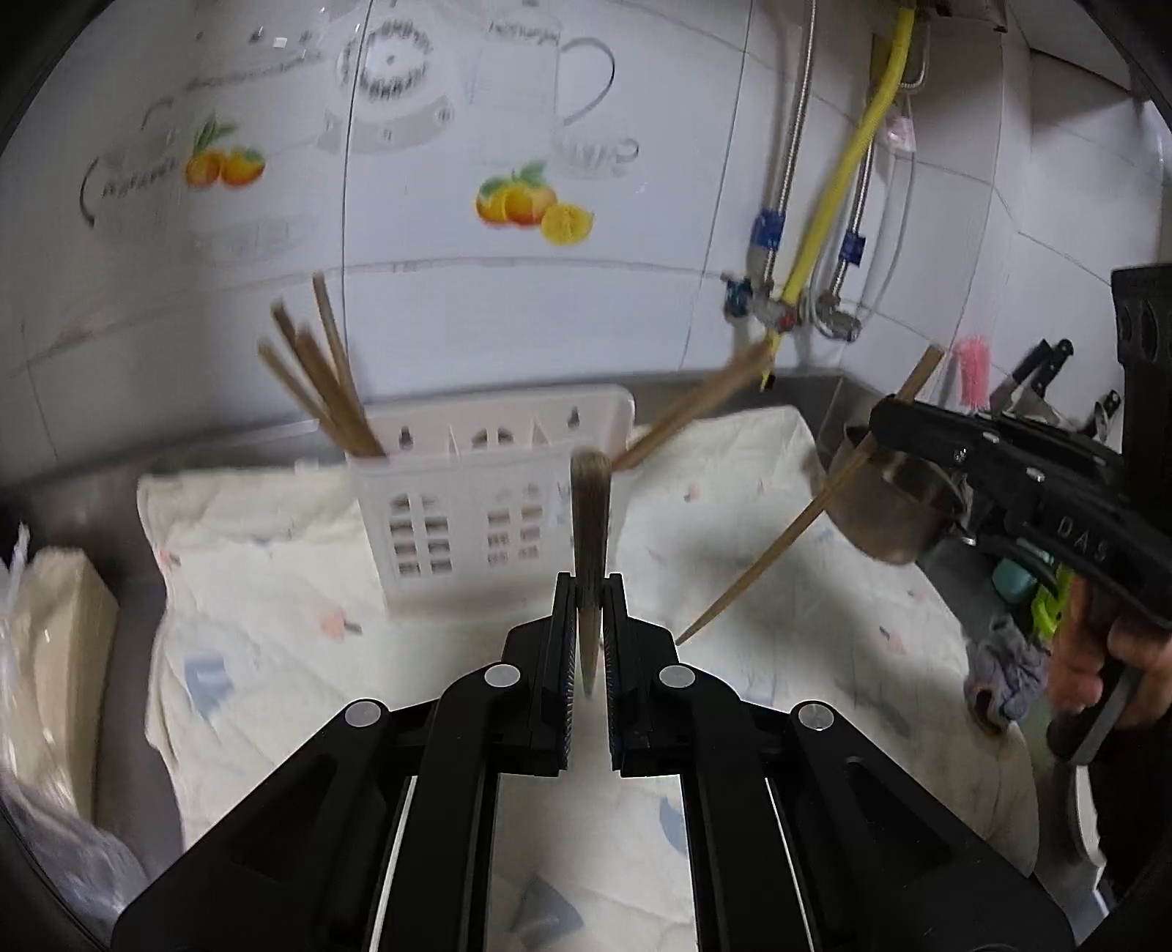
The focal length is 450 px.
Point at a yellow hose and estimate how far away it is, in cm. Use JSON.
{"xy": [835, 190], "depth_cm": 35.0}
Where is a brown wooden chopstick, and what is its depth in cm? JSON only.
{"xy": [590, 504], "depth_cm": 9.2}
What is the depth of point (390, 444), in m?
0.278
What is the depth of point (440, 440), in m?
0.295
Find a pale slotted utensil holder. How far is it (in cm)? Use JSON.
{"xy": [469, 504], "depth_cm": 26.2}
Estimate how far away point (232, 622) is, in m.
0.247
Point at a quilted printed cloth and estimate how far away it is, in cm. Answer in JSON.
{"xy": [790, 672], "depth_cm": 30.6}
